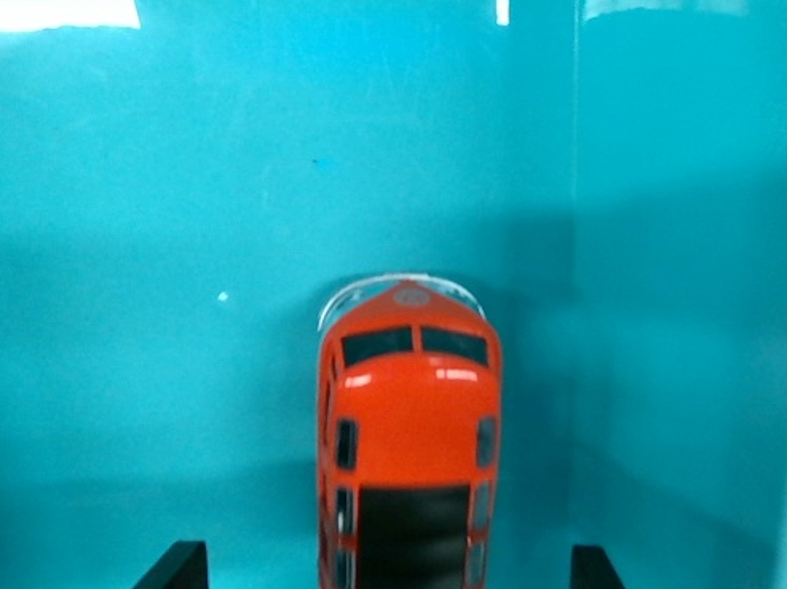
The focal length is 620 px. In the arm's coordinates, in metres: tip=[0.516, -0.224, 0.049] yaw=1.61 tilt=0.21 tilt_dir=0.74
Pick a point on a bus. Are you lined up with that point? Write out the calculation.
Bus: pixel (407, 506)
Where the gripper would land: (394, 559)
Error right in the image: about 0.004 m
Error up in the image: about 0.018 m
Image right, in the arm's axes = (cos(yaw), sin(yaw)) = (cos(1.61), sin(1.61)) = (-0.039, 0.999)
Image up, in the arm's axes = (-sin(yaw), cos(yaw)) = (-0.999, -0.039)
Move = error right * image right + error up * image up = 0.004 * (-0.039, 0.999) + 0.018 * (-0.999, -0.039) = (-0.018, 0.003) m
Goal = tip + move = (0.516, -0.224) + (-0.018, 0.003) = (0.498, -0.221) m
Distance to move = sqrt((-0.018)^2 + 0.003^2) = 0.018 m
Lined up (within 0.02 m)? 0.018 < 0.02, so yes
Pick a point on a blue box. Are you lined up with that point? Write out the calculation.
Blue box: pixel (112, 268)
Where the gripper would land: (394, 559)
Error right in the image: about -0.077 m
Error up in the image: about 0.073 m
Image right, in the arm's axes = (cos(yaw), sin(yaw)) = (cos(1.61), sin(1.61)) = (-0.039, 0.999)
Image up, in the arm's axes = (-sin(yaw), cos(yaw)) = (-0.999, -0.039)
Move = error right * image right + error up * image up = -0.077 * (-0.039, 0.999) + 0.073 * (-0.999, -0.039) = (-0.070, -0.080) m
Goal = tip + move = (0.516, -0.224) + (-0.070, -0.080) = (0.446, -0.304) m
Distance to move = sqrt((-0.070)^2 + (-0.080)^2) = 0.106 m
Lined up (within 0.02 m)? 0.106 >= 0.02, so no
